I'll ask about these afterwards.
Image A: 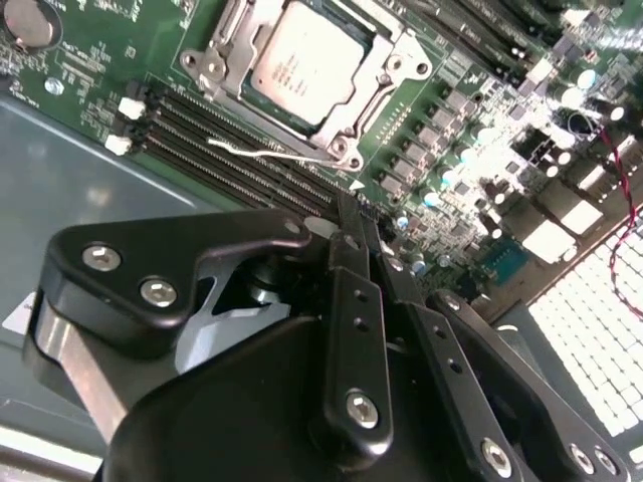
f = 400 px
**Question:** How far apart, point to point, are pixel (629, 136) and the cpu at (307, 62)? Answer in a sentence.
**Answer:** That's roughly 157 mm.

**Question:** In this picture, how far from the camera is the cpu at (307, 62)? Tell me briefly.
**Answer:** Around 179 mm.

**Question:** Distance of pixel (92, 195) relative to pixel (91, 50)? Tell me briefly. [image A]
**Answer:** About 72 mm.

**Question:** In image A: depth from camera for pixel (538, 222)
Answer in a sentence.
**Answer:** Its depth is about 201 mm.

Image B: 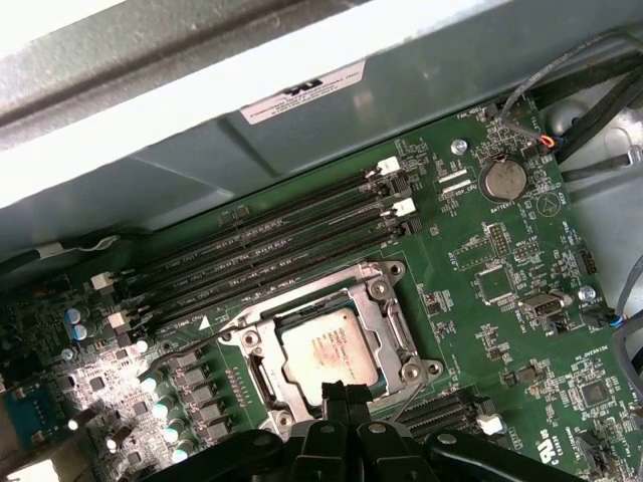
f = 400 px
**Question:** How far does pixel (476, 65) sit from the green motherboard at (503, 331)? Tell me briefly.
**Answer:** Best guess: 135 mm.

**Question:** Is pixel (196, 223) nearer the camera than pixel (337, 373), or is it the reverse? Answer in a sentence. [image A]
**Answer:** Pixel (337, 373) is in front.

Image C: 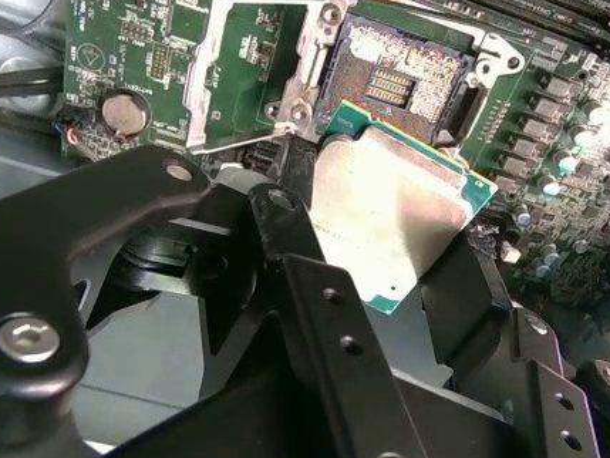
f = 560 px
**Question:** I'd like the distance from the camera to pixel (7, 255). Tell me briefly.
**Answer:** Looks like 75 mm.

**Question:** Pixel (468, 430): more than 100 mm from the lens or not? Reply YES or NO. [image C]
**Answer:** NO

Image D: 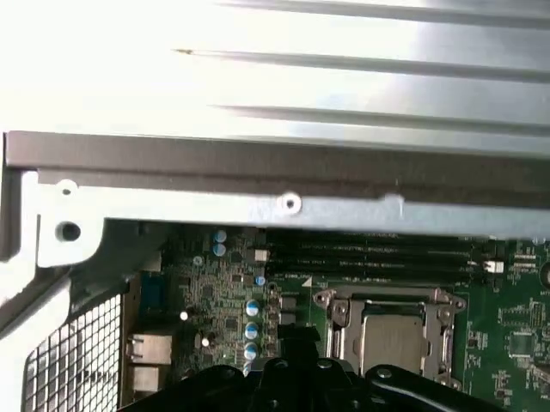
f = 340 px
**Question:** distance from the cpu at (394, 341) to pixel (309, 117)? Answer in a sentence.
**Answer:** They're about 163 mm apart.

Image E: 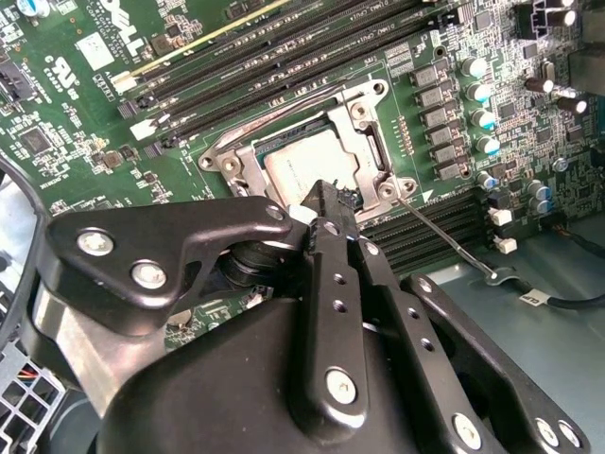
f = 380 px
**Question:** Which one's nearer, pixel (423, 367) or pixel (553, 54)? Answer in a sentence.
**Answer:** Pretty sure it's pixel (423, 367).

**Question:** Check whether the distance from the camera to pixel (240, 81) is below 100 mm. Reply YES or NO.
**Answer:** NO

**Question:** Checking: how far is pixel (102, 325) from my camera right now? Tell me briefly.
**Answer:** Looks like 70 mm.

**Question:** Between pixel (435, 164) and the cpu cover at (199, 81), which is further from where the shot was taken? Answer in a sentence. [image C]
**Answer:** That would be the cpu cover at (199, 81).

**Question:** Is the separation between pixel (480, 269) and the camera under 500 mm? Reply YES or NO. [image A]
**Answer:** YES

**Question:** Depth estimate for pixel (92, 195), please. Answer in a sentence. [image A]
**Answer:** I'd estimate 213 mm.

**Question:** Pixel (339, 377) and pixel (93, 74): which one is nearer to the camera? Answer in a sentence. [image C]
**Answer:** Pixel (339, 377) is closer to the camera.

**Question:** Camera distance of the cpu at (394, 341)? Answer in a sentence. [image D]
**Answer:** Its depth is about 220 mm.

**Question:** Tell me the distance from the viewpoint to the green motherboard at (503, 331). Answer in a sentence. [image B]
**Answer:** The depth is 206 mm.

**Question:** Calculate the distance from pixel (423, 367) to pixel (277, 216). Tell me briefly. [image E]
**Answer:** Looks like 61 mm.

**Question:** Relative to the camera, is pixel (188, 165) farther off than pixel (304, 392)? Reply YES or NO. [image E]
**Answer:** YES

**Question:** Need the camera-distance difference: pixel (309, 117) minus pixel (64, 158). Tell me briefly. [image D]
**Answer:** 168 mm more distance.

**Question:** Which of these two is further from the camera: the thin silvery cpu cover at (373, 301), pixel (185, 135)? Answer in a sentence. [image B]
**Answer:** My answer is the thin silvery cpu cover at (373, 301).

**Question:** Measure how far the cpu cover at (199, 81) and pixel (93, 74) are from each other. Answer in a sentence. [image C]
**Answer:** It comes to 68 mm.

